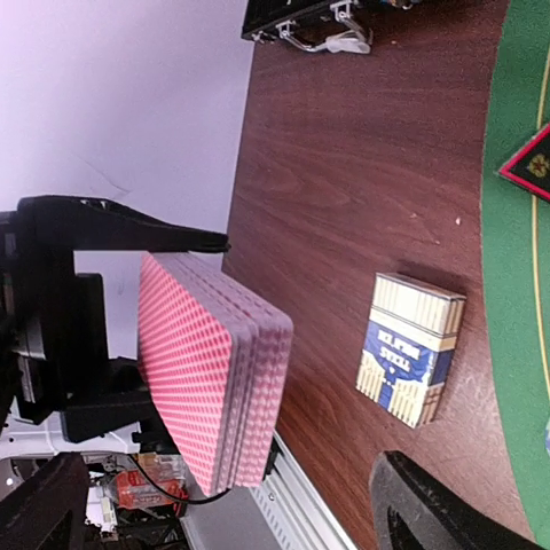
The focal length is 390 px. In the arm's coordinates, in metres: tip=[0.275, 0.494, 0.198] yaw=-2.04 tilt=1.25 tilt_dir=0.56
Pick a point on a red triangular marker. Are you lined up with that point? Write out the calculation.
Red triangular marker: pixel (547, 166)
Going straight down, the gripper lands at: (539, 380)
Error right in the image ≈ 0.020 m
Error up in the image ≈ 0.110 m
Image right, in the arm's axes = (cos(yaw), sin(yaw)) = (cos(-2.04), sin(-2.04)) = (-0.452, -0.892)
Image up, in the arm's axes = (-sin(yaw), cos(yaw)) = (0.892, -0.452)
Move = error right × image right + error up × image up = 0.020 × (-0.452, -0.892) + 0.110 × (0.892, -0.452) = (0.089, -0.068) m
New position = tip + move = (0.275, 0.494) + (0.089, -0.068) = (0.364, 0.426) m
Distance to move = √(0.089² + (-0.068)²) = 0.112 m
Lined up (within 0.02 m)? 0.112 ≥ 0.02, so no
